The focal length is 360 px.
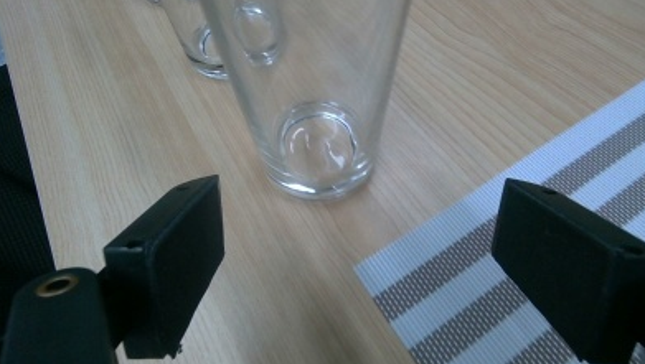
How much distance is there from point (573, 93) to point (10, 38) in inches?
13.65

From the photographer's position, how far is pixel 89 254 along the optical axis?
0.516 feet

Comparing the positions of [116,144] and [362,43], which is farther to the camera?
[116,144]

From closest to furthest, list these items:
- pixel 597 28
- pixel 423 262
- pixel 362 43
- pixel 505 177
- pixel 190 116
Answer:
pixel 362 43 < pixel 423 262 < pixel 505 177 < pixel 190 116 < pixel 597 28

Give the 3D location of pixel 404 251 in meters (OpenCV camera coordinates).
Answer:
(0.036, 0.030, 0.154)

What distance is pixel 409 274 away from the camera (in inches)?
5.87

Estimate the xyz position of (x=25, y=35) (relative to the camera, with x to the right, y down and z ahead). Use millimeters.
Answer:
(-195, -97, 233)

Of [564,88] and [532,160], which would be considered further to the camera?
[564,88]

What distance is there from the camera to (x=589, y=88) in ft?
0.65

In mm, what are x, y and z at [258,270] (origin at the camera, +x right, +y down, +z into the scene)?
(-27, 38, 152)

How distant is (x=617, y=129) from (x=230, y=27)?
199 mm

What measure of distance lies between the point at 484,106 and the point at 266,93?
0.13m

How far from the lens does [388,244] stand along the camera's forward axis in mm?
156

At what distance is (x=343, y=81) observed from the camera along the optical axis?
11.0 centimetres

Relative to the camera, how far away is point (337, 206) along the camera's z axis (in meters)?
0.17

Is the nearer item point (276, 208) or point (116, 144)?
point (276, 208)

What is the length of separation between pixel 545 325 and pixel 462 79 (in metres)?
0.13

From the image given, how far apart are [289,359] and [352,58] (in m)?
0.11

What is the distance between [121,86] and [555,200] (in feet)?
0.72

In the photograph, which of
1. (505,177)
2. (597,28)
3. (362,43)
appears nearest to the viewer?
(362,43)

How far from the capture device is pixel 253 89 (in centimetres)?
11.4

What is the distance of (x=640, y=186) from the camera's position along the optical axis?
0.548 ft

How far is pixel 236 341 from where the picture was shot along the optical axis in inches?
5.44
